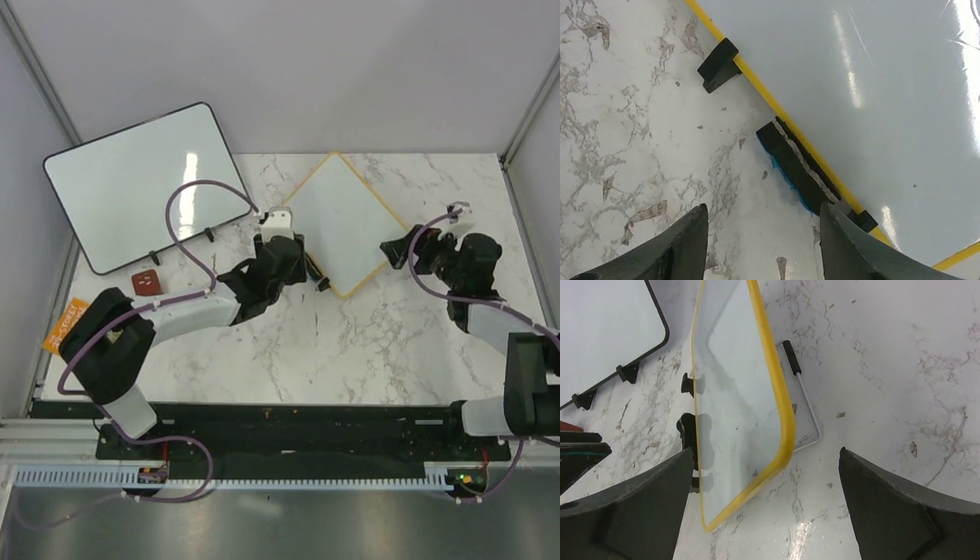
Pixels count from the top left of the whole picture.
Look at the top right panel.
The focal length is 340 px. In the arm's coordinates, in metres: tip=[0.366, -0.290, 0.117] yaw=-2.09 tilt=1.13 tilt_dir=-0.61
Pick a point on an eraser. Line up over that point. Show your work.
Eraser: pixel (794, 174)
Spot straight below the gripper: (739, 230)
Error right in the picture ~ 0.034 m
Error up in the picture ~ 0.035 m
Picture right, in the arm's axes = (cos(yaw), sin(yaw)) = (cos(-2.09), sin(-2.09)) = (-0.496, -0.868)
Picture up, in the arm's axes = (-sin(yaw), cos(yaw)) = (0.868, -0.496)
Move = error right * picture right + error up * picture up = 0.034 * (-0.496, -0.868) + 0.035 * (0.868, -0.496) = (0.014, -0.047) m
Target = tip + move = (0.366, -0.290) + (0.014, -0.047) = (0.380, -0.337) m
Length of the move = sqrt(0.014**2 + (-0.047)**2) = 0.049 m
Lined up before the move (within 0.02 m)? 0.049 >= 0.02, so no
